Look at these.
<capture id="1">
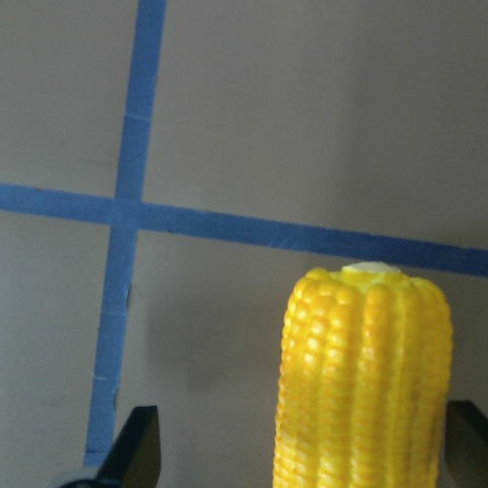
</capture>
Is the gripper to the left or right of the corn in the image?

Left.

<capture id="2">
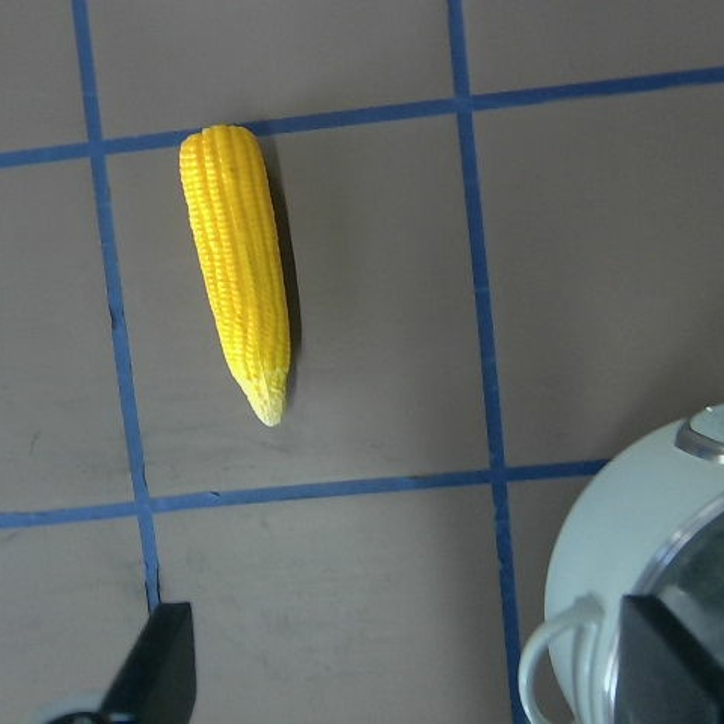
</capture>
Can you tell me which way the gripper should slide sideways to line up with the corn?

Left.

